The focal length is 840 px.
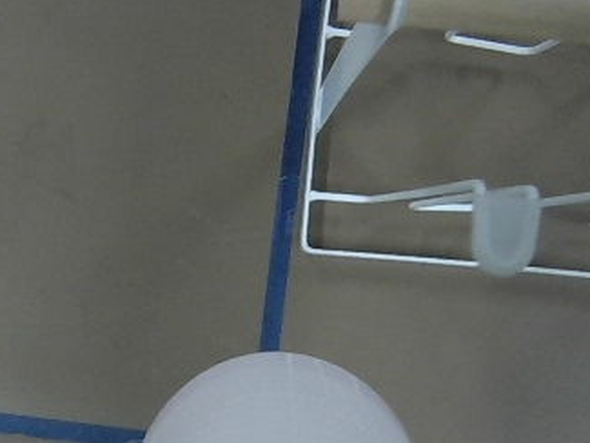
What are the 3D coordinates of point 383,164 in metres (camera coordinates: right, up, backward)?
(0.043, 0.027, -0.420)

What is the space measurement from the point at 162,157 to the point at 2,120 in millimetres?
80

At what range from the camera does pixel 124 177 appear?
40.9 centimetres

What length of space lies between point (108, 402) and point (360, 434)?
26.8 centimetres

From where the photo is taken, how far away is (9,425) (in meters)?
0.40

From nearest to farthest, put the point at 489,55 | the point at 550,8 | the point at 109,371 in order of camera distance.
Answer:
the point at 550,8 → the point at 109,371 → the point at 489,55

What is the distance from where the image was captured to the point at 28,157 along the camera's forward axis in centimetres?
40.6

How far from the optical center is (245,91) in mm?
418

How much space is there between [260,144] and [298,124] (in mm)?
21

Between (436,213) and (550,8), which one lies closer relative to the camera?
(550,8)

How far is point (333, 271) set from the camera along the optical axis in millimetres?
414

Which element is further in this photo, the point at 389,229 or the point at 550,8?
the point at 389,229

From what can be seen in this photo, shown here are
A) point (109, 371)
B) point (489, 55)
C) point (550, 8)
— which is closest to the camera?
point (550, 8)

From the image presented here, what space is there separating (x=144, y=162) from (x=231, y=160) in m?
0.04

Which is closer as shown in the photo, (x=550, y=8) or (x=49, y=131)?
(x=550, y=8)

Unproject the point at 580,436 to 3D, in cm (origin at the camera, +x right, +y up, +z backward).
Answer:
(13.8, -10.5, -41.8)

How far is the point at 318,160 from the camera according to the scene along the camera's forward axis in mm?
417

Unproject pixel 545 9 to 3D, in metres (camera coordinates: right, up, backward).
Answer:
(0.069, 0.058, -0.249)

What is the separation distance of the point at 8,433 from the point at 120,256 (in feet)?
0.34

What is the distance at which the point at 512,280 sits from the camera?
0.42 meters

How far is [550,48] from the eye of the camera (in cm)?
43.1

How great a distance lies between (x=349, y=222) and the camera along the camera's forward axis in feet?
1.36

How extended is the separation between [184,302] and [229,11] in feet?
0.47
